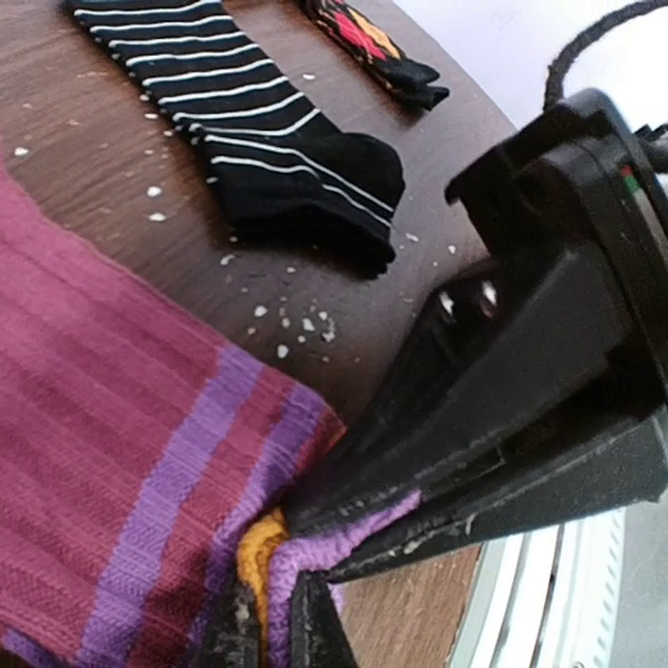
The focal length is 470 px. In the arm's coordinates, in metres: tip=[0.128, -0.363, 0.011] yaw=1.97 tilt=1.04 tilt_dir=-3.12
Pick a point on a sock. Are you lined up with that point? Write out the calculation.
Sock: pixel (292, 177)
Spot straight below the gripper: (274, 587)
Gap right in the picture ≈ 0.005 m
Gap up in the picture ≈ 0.126 m
Picture right, in the arm's axes = (cos(yaw), sin(yaw)) = (cos(1.97), sin(1.97)) = (-0.389, 0.921)
Picture up, in the arm's axes = (-sin(yaw), cos(yaw)) = (-0.921, -0.389)
Move = gap right · picture right + gap up · picture up = 0.005 · (-0.389, 0.921) + 0.126 · (-0.921, -0.389) = (-0.118, -0.044) m
Target = tip + move = (0.128, -0.363) + (-0.118, -0.044) = (0.010, -0.407) m
Length of the move = √((-0.118)² + (-0.044)²) = 0.126 m
Lined up (within 0.02 m)? 0.126 ≥ 0.02, so no
